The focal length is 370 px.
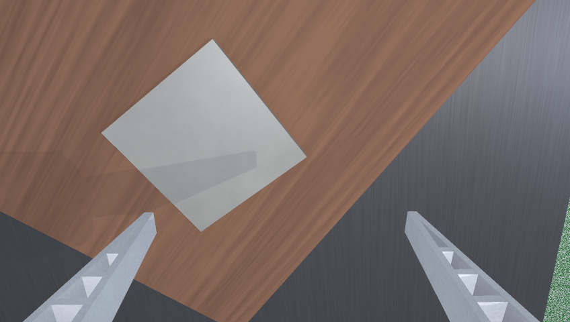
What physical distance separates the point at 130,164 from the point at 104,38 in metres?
0.09

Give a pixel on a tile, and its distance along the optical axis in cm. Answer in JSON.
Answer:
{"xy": [205, 137], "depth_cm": 25.2}

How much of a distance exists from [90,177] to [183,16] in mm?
134

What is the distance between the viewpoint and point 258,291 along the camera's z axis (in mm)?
308

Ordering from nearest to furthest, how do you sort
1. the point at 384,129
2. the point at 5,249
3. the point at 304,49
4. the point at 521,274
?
the point at 304,49 → the point at 384,129 → the point at 5,249 → the point at 521,274

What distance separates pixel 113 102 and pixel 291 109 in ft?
0.39

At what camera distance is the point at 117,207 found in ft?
0.90

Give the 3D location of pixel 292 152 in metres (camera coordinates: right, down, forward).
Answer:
(0.005, -0.006, 0.257)

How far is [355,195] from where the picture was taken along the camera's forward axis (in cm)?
27.7

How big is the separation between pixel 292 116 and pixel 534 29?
166 millimetres

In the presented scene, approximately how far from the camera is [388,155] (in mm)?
265

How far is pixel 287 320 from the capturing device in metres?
0.32

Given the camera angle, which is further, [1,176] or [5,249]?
[5,249]

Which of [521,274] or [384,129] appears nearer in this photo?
[384,129]

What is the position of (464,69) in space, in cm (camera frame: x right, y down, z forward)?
(11.9, -6.1, 24.4)

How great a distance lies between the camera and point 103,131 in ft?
0.81

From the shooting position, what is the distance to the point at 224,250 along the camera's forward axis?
0.29 metres

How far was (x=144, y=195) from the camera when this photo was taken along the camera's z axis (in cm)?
27.2
